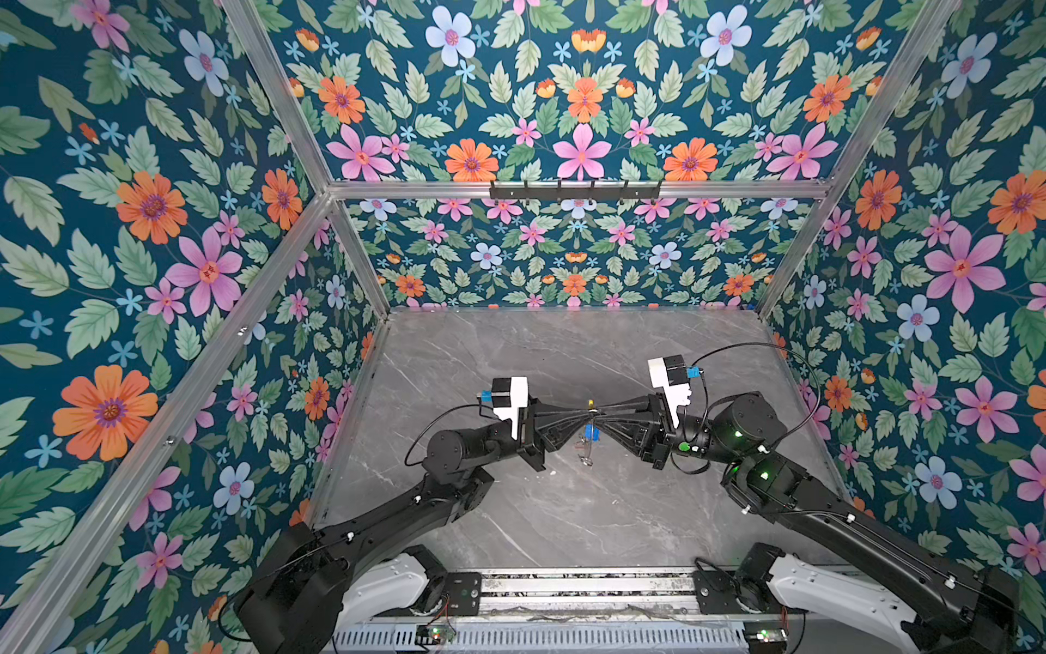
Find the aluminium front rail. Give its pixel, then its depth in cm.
(619, 598), 76.0 cm
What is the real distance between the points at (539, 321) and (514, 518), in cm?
56.6
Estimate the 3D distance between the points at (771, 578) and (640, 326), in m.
0.71
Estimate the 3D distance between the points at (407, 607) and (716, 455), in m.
0.52
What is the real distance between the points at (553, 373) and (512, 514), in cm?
37.9
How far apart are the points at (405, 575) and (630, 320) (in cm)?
87.1
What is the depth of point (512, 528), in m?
0.84
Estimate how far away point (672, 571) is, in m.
0.79
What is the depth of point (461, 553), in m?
0.81
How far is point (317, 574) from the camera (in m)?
0.41
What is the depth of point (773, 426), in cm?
48.3
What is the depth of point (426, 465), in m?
0.54
